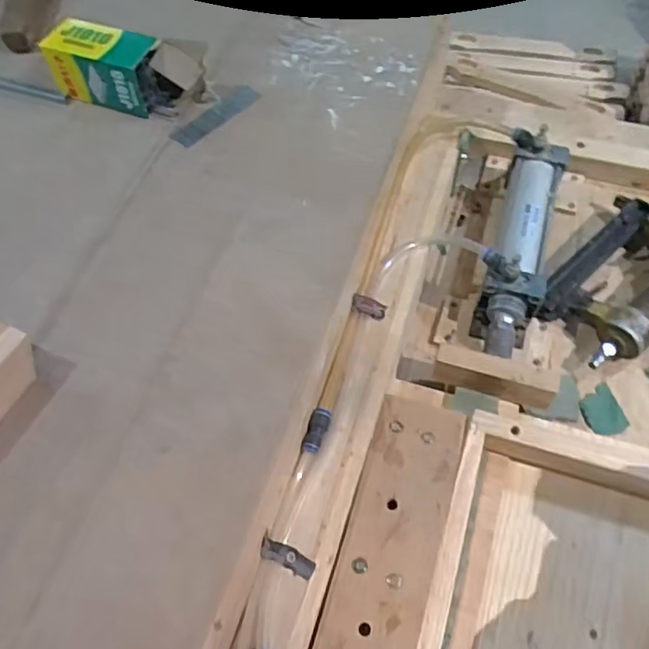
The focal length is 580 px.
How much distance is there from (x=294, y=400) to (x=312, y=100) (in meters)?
0.336

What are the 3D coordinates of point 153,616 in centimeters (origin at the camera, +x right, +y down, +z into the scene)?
(-11.3, 19.4, 38.1)

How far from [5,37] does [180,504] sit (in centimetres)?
59.0

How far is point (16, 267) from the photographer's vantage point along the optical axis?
0.509 metres

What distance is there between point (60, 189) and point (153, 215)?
105 mm

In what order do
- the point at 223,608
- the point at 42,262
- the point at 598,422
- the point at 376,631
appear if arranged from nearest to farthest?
1. the point at 223,608
2. the point at 376,631
3. the point at 42,262
4. the point at 598,422

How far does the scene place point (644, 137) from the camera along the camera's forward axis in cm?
76.1

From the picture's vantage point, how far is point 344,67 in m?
0.640

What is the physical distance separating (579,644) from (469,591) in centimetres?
9.7

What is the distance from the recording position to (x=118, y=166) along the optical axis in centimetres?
57.8

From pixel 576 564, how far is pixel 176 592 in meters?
0.350

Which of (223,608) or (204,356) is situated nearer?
(223,608)

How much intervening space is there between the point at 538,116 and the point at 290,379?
588 millimetres

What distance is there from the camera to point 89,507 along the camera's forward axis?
413mm

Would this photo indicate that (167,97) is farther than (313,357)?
Yes

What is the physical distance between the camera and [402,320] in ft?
1.875

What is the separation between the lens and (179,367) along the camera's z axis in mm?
475

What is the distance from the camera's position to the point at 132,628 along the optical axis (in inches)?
14.89

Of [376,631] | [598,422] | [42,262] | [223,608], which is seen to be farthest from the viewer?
[598,422]

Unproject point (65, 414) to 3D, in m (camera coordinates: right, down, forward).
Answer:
(-0.206, 0.072, 0.456)

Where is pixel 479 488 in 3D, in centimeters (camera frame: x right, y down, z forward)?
(14.6, 15.4, 54.4)

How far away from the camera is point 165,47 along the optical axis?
591 mm
